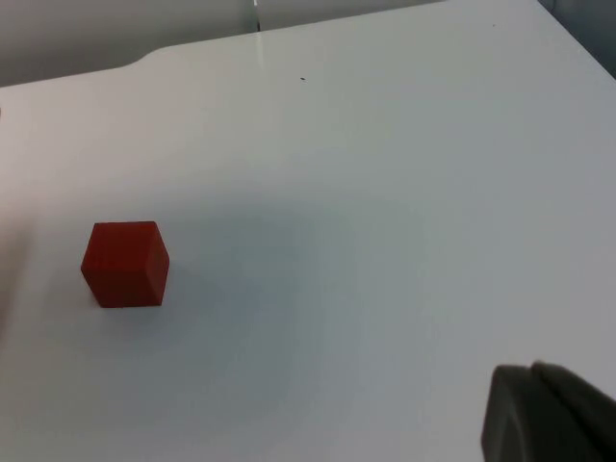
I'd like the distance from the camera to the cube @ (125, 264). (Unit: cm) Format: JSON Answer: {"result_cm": 44.6}
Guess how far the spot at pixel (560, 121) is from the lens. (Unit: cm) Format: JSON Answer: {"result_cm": 61.1}
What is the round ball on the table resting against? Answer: It's a cube, not a ball, and it isn't resting against anything.
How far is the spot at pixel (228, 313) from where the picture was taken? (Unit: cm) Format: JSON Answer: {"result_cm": 47.5}
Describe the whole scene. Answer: A red cube sits on the left side of a pale, mostly empty tabletop. A black object, likely part of the gripper, pokes into the bottom right corner. Darker areas are visible beyond the table's edges at the top.
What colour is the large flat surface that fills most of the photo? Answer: White or pale grey
